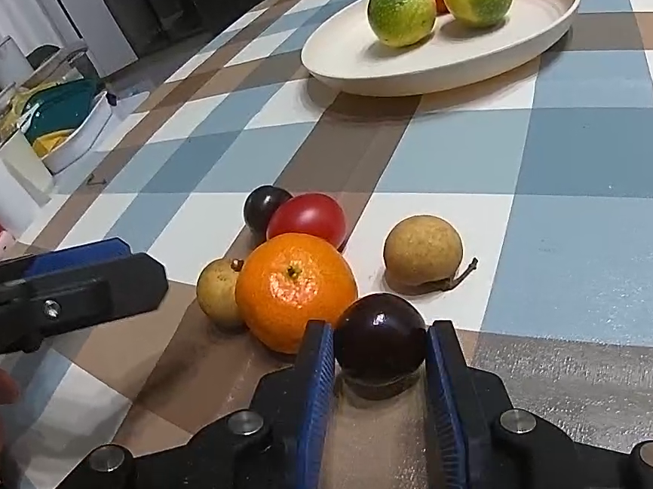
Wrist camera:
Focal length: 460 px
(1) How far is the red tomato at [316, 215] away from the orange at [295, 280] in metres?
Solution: 0.039 m
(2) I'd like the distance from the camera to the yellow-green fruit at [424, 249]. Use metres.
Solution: 0.150 m
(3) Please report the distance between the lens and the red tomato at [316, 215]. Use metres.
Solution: 0.176 m
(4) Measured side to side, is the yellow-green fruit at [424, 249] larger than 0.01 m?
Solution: yes
